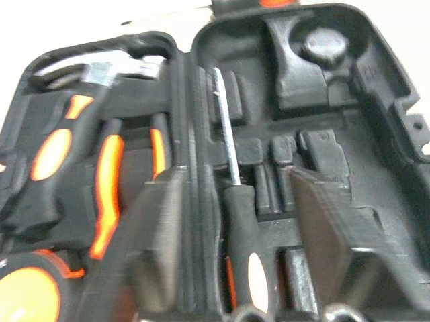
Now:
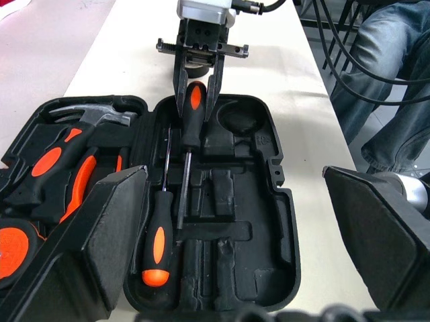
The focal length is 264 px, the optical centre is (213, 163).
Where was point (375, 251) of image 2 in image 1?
on the gripper
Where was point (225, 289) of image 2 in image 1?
out of view
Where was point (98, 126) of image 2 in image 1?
[112, 86]
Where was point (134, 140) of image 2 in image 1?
[171, 101]
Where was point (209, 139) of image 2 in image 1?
[285, 83]
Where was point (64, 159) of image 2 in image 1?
[77, 146]
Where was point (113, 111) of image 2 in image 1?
[128, 58]
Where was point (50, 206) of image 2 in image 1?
[74, 223]
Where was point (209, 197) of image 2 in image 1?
hidden
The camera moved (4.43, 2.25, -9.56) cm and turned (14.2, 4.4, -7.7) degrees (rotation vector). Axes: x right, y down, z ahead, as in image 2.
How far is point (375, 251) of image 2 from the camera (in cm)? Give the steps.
In image 1: it moves with the camera, so can't triangulate
Depth ≈ 7.1 cm
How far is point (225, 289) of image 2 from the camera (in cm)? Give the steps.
In image 1: out of view, so can't triangulate
Depth ≈ 20.1 cm
